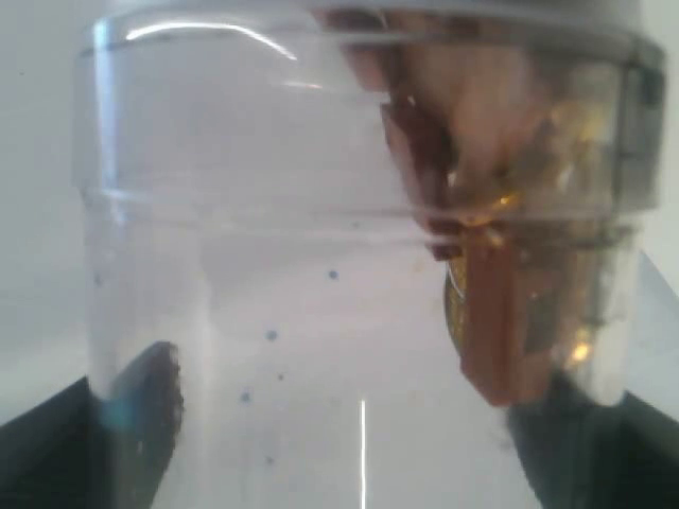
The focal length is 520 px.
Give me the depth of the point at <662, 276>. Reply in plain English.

The point at <662, 276> lies at roughly 0.475 meters from the camera.

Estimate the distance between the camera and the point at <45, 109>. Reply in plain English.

In this image, the depth of the point at <45, 109> is roughly 0.410 meters.

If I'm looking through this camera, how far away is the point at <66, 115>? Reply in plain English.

Seen from the camera, the point at <66, 115> lies at a depth of 0.408 meters.

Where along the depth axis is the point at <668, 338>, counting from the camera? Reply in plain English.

Relative to the camera, the point at <668, 338> sits at a depth of 0.479 meters.

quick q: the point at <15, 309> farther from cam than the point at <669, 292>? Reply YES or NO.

NO.

